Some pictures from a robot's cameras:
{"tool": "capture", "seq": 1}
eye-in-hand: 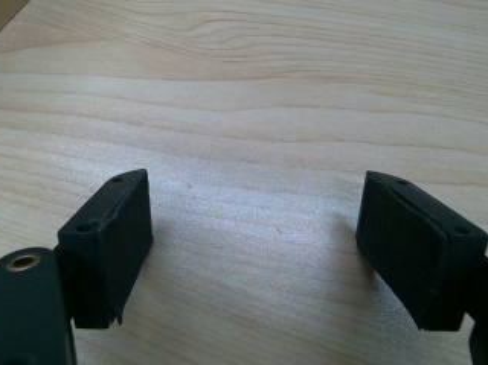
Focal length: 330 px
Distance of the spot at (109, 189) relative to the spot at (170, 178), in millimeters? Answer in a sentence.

The direct distance between the spot at (170, 178) and the spot at (109, 189) works out to 40 millimeters.

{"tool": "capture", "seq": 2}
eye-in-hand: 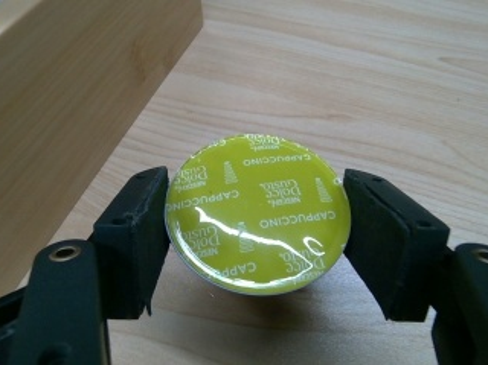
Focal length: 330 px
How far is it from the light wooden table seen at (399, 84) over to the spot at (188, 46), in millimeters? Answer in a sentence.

Taking depth into account, the light wooden table seen at (399, 84) and the spot at (188, 46) are 125 millimeters apart.

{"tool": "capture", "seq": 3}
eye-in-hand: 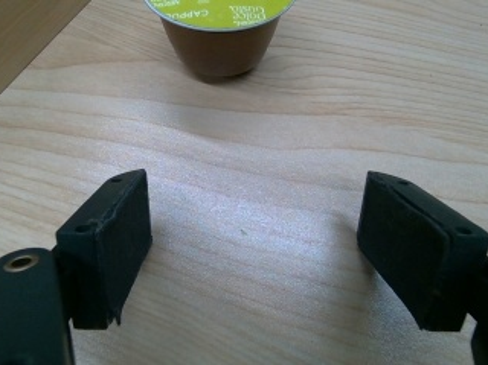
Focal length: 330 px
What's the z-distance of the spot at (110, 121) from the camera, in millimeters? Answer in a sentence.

From where the picture was taken, the spot at (110, 121) is about 125 millimeters away.

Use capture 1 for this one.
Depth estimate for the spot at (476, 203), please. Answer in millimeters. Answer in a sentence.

The camera is separated from the spot at (476, 203) by 115 millimeters.

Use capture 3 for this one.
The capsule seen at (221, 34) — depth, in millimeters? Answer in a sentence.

The image puts the capsule seen at (221, 34) at a depth of 104 millimeters.

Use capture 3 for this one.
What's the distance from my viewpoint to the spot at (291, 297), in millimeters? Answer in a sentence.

The estimated depth of the spot at (291, 297) from the camera is 98 millimeters.

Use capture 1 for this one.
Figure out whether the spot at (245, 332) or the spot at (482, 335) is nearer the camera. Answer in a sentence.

Weighing the spot at (482, 335) against the spot at (245, 332) for camera distance, the nearer is the spot at (482, 335).

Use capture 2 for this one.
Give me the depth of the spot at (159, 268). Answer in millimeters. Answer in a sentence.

The z-distance from the camera to the spot at (159, 268) is 84 millimeters.

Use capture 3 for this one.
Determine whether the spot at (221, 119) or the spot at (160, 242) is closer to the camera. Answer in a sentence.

Looking at the spot at (221, 119) and the spot at (160, 242), the camera sits closer to the spot at (160, 242).

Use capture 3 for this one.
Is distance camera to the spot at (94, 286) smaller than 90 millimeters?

yep

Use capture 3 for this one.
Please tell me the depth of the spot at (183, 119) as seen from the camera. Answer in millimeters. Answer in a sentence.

The distance from the camera to the spot at (183, 119) is 127 millimeters.

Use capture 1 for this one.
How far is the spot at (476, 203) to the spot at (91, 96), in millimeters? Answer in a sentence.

The real-world distance between the spot at (476, 203) and the spot at (91, 96) is approximately 148 millimeters.

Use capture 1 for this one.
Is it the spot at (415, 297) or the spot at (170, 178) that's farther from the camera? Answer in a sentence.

As for the spot at (415, 297) and the spot at (170, 178), the farther away is the spot at (170, 178).

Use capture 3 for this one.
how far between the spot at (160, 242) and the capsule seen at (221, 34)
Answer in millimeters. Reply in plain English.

Straight-line distance, the spot at (160, 242) to the capsule seen at (221, 34): 69 millimeters.

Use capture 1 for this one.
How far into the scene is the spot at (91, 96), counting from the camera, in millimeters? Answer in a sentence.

The z-distance from the camera to the spot at (91, 96) is 131 millimeters.

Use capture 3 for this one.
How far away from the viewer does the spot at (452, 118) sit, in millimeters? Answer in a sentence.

The spot at (452, 118) appears at a camera distance of 133 millimeters.

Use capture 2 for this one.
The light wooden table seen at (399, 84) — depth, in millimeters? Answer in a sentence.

The distance between the camera and the light wooden table seen at (399, 84) comes out to 185 millimeters.

